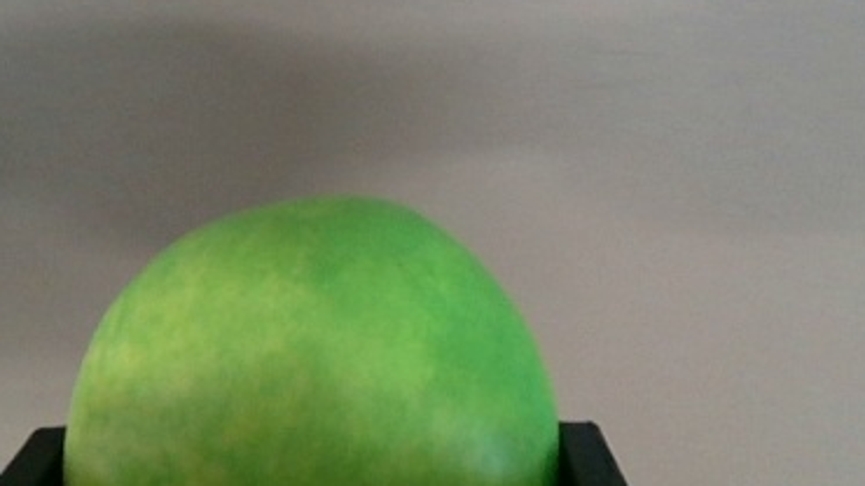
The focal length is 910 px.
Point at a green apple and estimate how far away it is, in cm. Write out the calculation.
Position in the image: (312, 433)
Edge pixels: (66, 436), (557, 436)
Size in the image = 557 - 66 = 491 px
True size ≈ 7.5 cm
Depth = focal length * true size / size in the image = 910 * 7.5 / 491 = 13.9 cm
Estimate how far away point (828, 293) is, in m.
0.314
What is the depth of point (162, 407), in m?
0.130
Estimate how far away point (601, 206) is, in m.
0.300
